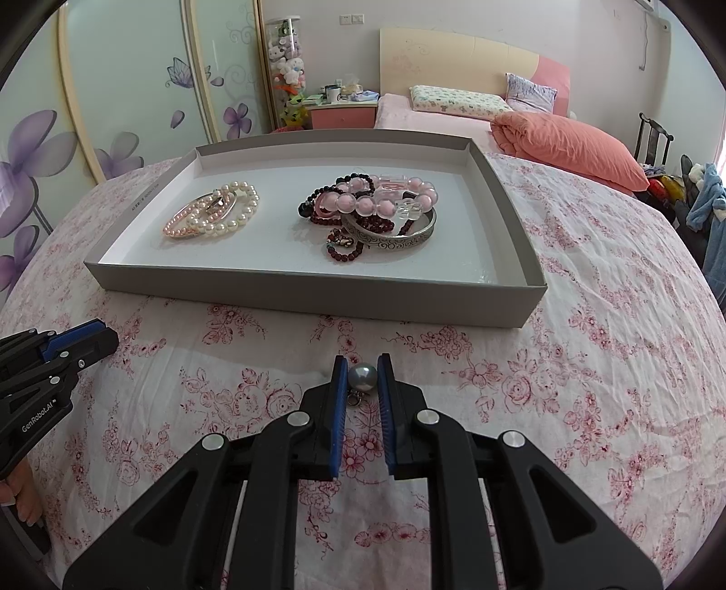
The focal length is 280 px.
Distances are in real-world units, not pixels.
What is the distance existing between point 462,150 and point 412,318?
208 mm

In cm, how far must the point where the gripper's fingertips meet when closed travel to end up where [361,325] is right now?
2.5

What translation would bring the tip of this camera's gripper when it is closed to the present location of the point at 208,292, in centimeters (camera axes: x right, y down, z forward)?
(-8.8, -3.8, 1.3)

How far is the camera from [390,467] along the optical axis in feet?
0.213

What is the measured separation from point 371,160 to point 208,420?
260 millimetres

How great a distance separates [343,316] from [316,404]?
2.55 inches

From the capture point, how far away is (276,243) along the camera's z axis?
18.6 centimetres

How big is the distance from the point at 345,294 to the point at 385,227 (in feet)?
0.226

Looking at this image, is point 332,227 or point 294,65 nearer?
point 332,227

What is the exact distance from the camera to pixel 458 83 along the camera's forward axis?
149.1cm

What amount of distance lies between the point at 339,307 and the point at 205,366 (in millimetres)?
79

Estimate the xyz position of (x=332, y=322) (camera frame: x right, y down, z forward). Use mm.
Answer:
(-16, 14, 145)

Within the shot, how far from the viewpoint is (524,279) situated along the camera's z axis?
13.4 centimetres

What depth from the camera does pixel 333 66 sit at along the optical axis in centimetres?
154.7

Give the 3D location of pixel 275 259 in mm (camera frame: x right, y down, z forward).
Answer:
(-57, -23, 176)

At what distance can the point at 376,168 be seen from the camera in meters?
0.252

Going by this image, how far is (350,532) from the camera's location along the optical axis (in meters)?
0.081

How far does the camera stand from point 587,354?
0.123 metres

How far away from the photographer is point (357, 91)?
1593 mm

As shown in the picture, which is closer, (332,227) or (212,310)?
(212,310)

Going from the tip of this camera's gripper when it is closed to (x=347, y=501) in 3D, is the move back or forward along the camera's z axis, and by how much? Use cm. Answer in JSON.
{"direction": "back", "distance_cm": 3.9}

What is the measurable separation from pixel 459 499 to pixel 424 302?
0.296 ft

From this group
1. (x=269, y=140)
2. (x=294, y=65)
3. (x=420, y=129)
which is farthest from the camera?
(x=294, y=65)

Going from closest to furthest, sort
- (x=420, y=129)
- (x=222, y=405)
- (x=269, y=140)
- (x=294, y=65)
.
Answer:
(x=222, y=405), (x=269, y=140), (x=420, y=129), (x=294, y=65)

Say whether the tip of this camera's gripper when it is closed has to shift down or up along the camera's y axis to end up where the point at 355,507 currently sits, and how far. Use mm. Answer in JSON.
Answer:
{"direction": "down", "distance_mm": 48}

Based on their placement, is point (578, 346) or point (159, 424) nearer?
point (159, 424)

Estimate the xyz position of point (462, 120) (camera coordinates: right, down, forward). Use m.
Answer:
(0.553, -0.964, 1.270)
